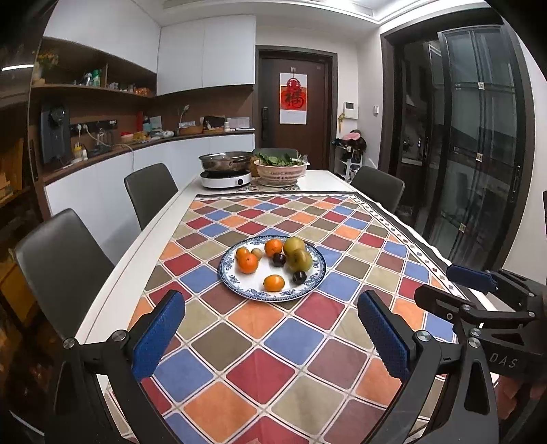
<question>How far from the camera would you say point (272, 321) is?
Options: 31.3 centimeters | 22.2 centimeters | 15.7 centimeters | 44.2 centimeters</question>
<answer>31.3 centimeters</answer>
<question>Distance between point (435, 236) and point (259, 349) please
Options: 346.7 centimeters | 166.6 centimeters | 240.3 centimeters | 115.5 centimeters</question>
<answer>166.6 centimeters</answer>
<question>What's the depth of point (224, 239) in this frame?
Options: 6.5 centimeters | 26.6 centimeters | 53.8 centimeters | 13.1 centimeters</question>
<answer>53.8 centimeters</answer>
<question>Range to point (418, 104)?
Options: 289.7 centimeters | 173.8 centimeters | 482.8 centimeters</question>
<answer>173.8 centimeters</answer>
<question>Find which of point (318, 60) and point (435, 236) lies farther from the camera.
Options: point (318, 60) | point (435, 236)</question>
<answer>point (318, 60)</answer>
<question>Given point (259, 349) and point (117, 153), return the one closer to the camera.
Options: point (117, 153) | point (259, 349)</question>
<answer>point (259, 349)</answer>
